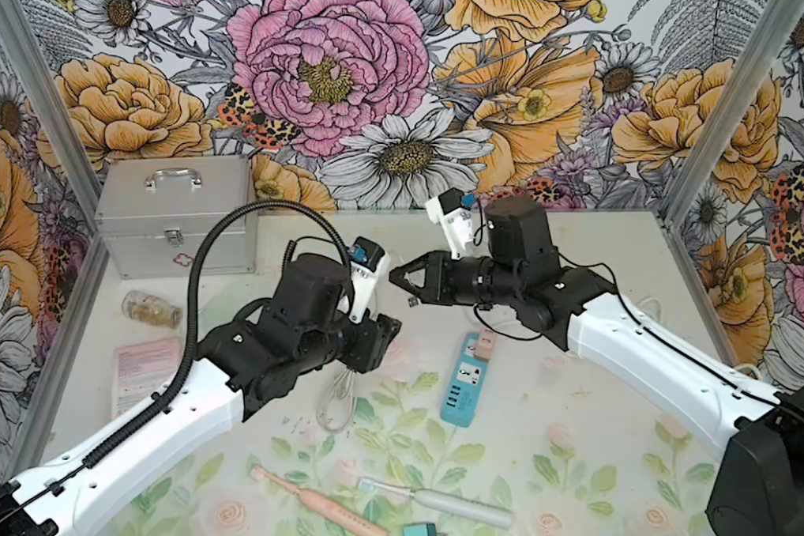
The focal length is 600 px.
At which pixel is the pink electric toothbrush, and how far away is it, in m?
(362, 526), 0.826 m
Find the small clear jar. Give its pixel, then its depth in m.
(137, 305), 1.046 m
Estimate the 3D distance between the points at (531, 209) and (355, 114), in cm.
53.9
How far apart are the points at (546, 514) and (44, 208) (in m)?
0.97
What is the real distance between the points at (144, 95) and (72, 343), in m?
0.46
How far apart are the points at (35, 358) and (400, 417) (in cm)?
63.7
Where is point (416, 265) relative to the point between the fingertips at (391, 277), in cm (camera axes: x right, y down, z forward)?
3.1, -1.7, -3.7
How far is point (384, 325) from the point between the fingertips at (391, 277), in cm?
12.4
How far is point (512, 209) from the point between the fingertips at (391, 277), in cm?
21.3
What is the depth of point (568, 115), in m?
1.09
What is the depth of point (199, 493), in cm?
87.9
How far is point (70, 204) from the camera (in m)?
1.17
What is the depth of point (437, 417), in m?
0.95
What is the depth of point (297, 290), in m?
0.58
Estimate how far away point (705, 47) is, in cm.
99.8
